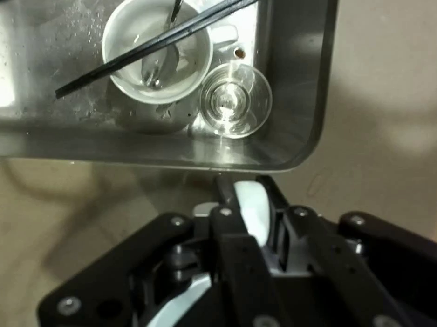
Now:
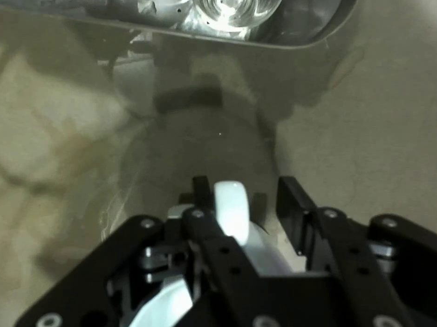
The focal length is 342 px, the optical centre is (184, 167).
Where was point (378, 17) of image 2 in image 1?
[337, 146]
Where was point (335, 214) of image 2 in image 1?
on the gripper
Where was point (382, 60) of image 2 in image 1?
[345, 174]
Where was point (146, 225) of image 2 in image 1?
on the gripper
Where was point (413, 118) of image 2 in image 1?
[374, 212]
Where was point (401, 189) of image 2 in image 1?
hidden
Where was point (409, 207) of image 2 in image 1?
hidden
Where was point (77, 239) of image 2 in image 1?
hidden
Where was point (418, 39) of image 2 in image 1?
[368, 158]
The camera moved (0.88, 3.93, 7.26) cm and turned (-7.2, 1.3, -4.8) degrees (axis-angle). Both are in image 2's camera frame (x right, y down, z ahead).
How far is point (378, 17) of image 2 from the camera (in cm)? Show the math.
In image 1: (337, 146)
Lens distortion: small
Without the rotation = (337, 146) rotated by (7.2, -1.3, 4.8) degrees = (333, 115)
Disparity in y = 115 − 17 = 98 px
Pixels from centre = 115 − 167 = -52 px
Depth = (focal length × move down − pixels from centre × move ahead) / disparity = (342 × 3.93 − (-52) × 7.26) / 98 = (1344.06 − (-377.52)) / 98 = 1721.58 / 98 = 17.6 cm
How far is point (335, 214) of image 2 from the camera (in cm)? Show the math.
In image 1: it moves with the camera, so can't triangulate
Depth ≈ 12.7 cm
